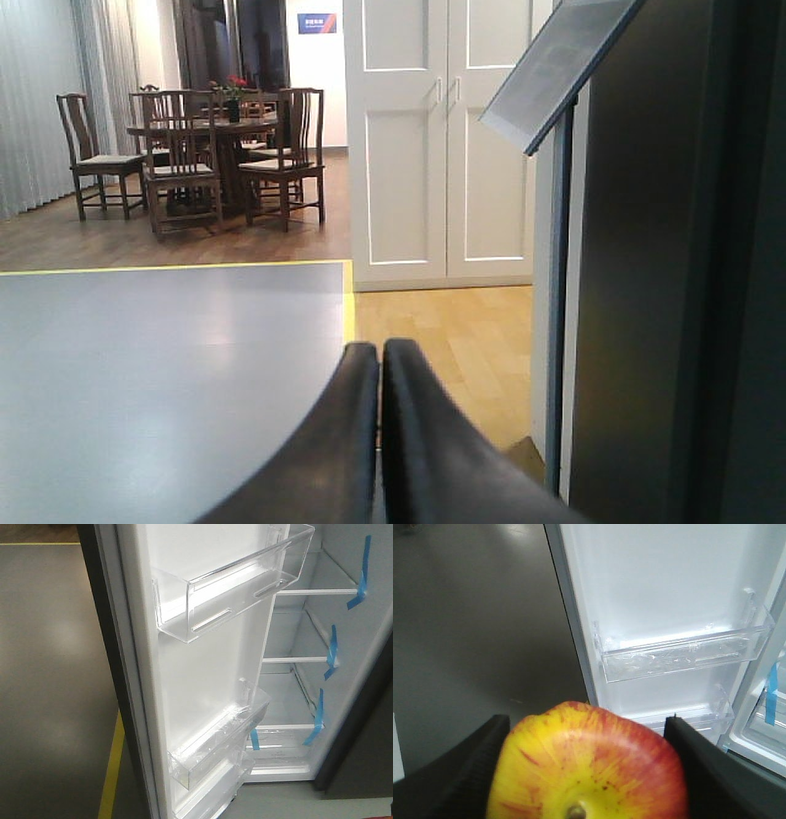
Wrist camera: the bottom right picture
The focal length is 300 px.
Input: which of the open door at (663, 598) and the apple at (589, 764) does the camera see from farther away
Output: open door
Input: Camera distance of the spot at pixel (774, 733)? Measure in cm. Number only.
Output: 94
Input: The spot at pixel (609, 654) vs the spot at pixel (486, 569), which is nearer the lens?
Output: spot at pixel (609, 654)
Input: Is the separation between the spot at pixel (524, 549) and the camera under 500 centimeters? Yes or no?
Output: Yes
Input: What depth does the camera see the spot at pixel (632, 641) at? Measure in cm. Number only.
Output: 57
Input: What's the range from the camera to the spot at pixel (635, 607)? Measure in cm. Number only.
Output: 51
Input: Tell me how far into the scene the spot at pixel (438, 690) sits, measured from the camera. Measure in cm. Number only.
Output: 151
